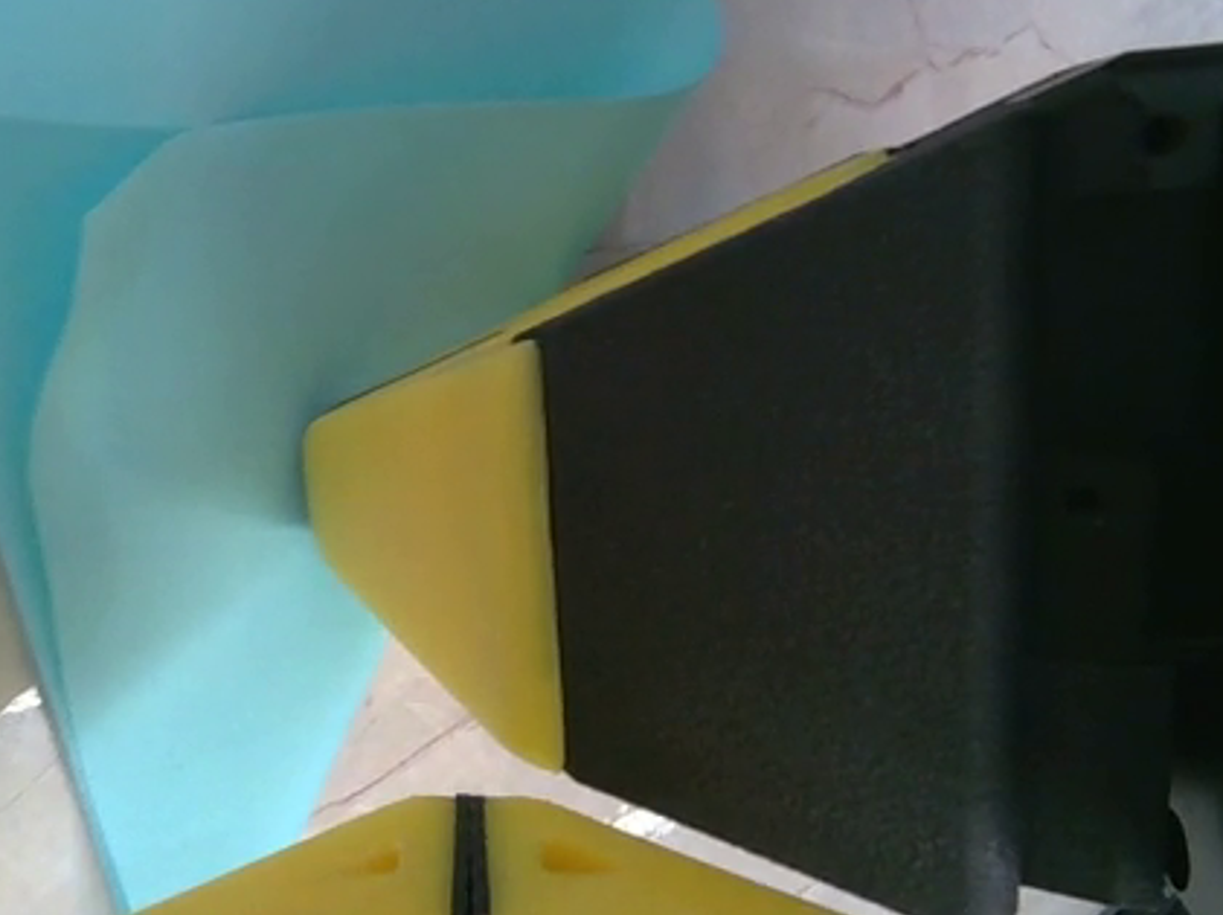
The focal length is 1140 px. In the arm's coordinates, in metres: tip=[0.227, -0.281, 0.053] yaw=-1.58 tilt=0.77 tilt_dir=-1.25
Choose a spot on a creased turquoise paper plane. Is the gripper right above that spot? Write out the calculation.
Creased turquoise paper plane: at (265, 45)
Spot straight below the gripper: (232, 706)
Gap right in the picture ≈ 0.006 m
Gap up in the picture ≈ 0.066 m
Picture right, in the arm's axes = (cos(yaw), sin(yaw)) = (cos(-1.58), sin(-1.58)) = (-0.009, -1.000)
Picture up, in the arm's axes = (-sin(yaw), cos(yaw)) = (1.000, -0.009)
Move = gap right × picture right + gap up × picture up = 0.006 × (-0.009, -1.000) + 0.066 × (1.000, -0.009) = (0.066, -0.007) m
Goal = tip + move = (0.227, -0.281) + (0.066, -0.007) = (0.293, -0.288) m
Distance to move = √(0.066² + (-0.007)²) = 0.066 m
Lined up (within 0.02 m)? 0.066 ≥ 0.02, so no
